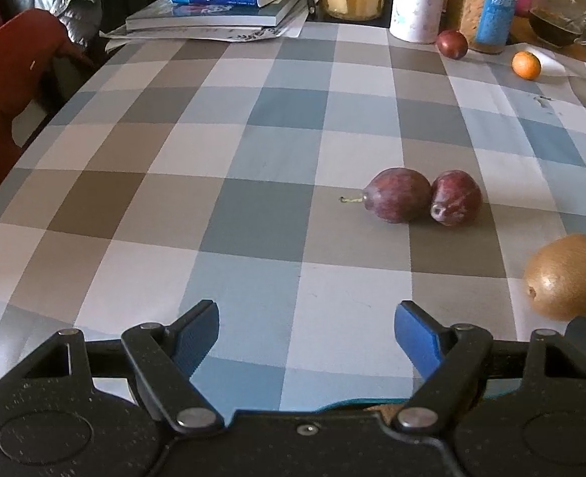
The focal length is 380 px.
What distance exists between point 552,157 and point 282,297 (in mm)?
274

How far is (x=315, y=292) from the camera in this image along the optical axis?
20.6cm

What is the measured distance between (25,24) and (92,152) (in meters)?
0.30

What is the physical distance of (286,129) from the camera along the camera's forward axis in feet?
0.97

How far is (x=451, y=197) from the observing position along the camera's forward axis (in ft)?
0.69

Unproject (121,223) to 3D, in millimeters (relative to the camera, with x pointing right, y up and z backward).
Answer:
(-119, 9, -240)

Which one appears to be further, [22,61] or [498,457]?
[22,61]

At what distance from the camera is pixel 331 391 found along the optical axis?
172 mm

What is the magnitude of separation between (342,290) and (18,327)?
0.678 ft

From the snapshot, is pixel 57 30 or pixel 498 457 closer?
pixel 498 457

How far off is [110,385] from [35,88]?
41.0 centimetres

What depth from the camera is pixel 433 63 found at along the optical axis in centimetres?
37.8

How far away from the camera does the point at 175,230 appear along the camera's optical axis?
235 mm

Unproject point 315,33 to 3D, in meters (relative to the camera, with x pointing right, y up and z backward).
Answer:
(0.027, 0.257, -0.423)

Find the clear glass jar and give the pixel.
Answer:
(499, 10)

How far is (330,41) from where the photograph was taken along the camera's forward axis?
408mm

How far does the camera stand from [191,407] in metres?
0.06

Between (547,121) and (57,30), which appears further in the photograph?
(57,30)
